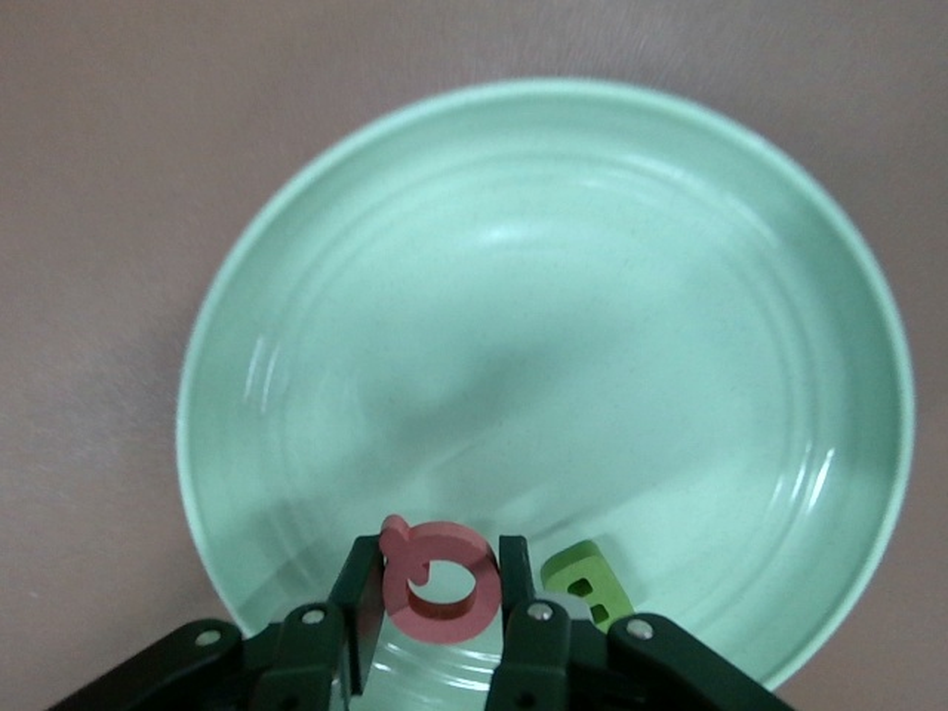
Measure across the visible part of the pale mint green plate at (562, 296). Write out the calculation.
Physical size ~ 18.7 cm
Edge pixels: (192, 333), (912, 410)
Apparent size = sqrt((912 - 192)**2 + (410 - 333)**2) = 724 px
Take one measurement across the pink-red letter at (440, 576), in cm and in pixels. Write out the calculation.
Physical size ~ 3.3 cm
Edge pixels: (440, 522), (440, 643)
Apparent size = 643 - 522 = 121 px
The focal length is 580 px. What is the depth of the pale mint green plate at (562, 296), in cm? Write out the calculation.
Distance = focal length * physical size / apparent size = 580 * 18.7 / 724 = 15.0 cm
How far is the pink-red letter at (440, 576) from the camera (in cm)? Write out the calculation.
Distance = focal length * physical size / apparent size = 580 * 3.3 / 121 = 15.8 cm
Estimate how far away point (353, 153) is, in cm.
13.6
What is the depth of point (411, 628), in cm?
15.2
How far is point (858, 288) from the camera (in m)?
0.144
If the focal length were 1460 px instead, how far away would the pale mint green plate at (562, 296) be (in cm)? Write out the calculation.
Distance = focal length * physical size / apparent size = 1460 * 18.7 / 724 = 37.7 cm
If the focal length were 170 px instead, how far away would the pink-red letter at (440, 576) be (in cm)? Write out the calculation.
Distance = focal length * physical size / apparent size = 170 * 3.3 / 121 = 4.6 cm
